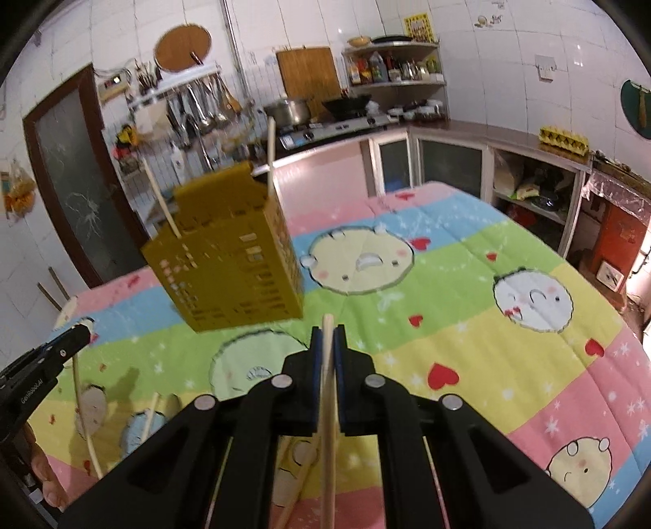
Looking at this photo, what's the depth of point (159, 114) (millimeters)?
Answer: 957 millimeters
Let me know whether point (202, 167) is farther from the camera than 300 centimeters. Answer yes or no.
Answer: no
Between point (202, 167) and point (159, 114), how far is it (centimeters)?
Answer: 46.9 centimeters
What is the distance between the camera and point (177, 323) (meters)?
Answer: 0.302 meters
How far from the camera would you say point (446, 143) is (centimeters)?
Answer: 115.6 centimeters
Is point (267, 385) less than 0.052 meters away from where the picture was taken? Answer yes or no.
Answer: no
